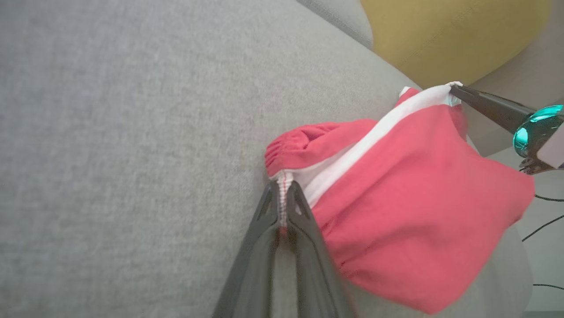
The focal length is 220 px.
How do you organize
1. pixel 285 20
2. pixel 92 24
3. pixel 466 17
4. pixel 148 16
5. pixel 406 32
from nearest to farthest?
pixel 92 24 < pixel 148 16 < pixel 285 20 < pixel 466 17 < pixel 406 32

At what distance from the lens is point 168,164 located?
9.3 centimetres

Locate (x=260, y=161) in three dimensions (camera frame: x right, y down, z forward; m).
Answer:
(-0.011, 0.005, 0.119)

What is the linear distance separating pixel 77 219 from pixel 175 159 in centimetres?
3.9

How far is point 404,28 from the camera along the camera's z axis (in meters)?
0.551

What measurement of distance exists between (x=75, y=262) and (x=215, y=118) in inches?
3.15

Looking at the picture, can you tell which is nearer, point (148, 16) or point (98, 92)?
point (98, 92)

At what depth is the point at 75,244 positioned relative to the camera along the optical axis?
0.218 feet

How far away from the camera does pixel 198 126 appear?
0.356 ft

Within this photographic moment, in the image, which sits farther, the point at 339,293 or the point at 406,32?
the point at 406,32

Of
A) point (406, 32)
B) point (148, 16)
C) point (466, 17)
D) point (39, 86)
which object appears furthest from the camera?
point (406, 32)

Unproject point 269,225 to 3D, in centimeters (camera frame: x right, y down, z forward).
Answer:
(-0.4, 2.6, 7.5)

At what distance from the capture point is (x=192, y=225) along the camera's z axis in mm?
88

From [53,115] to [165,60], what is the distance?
0.057 m

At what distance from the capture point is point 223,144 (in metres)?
0.112

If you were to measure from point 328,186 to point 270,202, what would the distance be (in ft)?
0.116

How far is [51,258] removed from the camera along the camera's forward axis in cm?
6.2

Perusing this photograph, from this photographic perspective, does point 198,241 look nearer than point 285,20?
Yes

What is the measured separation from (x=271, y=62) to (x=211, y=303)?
0.158 meters

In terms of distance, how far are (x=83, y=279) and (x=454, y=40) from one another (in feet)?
2.357

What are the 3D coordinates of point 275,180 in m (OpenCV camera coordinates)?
(-0.002, 0.013, 0.101)

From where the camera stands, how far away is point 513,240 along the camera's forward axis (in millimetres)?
381

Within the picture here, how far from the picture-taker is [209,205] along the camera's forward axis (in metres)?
0.095
